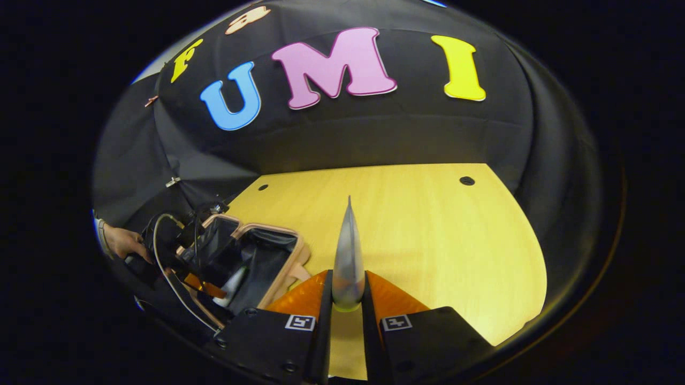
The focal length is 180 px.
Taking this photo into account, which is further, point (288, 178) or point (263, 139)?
point (288, 178)

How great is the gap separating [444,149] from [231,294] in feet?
2.78

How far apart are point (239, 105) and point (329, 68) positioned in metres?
0.39

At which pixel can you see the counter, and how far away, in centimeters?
(428, 230), 35.8 centimeters

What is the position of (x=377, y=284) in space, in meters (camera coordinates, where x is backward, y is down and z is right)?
(-0.110, 0.073, 0.025)

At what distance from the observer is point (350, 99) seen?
0.48 metres

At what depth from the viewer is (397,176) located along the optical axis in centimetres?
59.8

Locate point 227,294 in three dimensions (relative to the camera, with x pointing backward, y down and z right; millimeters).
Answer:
(-280, 269, -281)

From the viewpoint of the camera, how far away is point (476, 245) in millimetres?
273

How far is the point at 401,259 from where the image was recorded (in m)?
0.32

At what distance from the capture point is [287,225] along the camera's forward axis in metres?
0.53

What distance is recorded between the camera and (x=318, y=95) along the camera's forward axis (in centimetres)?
47.9

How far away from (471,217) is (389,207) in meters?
0.23

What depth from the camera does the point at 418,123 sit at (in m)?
0.49

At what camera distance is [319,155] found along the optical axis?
0.70 meters

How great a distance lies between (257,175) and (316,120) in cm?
55.8

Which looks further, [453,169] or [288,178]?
[288,178]

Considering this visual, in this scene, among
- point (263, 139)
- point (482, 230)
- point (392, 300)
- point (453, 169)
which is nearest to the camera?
point (392, 300)
